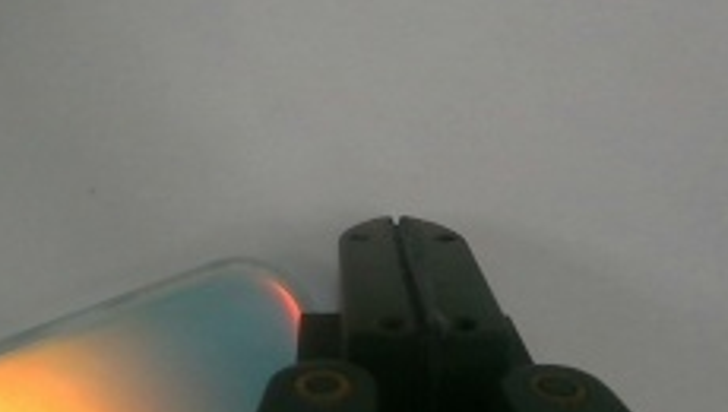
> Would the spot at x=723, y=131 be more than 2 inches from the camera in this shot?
yes
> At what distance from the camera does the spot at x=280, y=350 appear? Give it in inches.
around 3.7 inches
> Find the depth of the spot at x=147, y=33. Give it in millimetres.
around 124 millimetres
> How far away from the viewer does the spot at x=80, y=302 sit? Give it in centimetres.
around 11.5 centimetres
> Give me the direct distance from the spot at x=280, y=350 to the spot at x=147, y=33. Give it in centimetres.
around 6.6 centimetres
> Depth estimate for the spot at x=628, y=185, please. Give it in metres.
around 0.114 metres
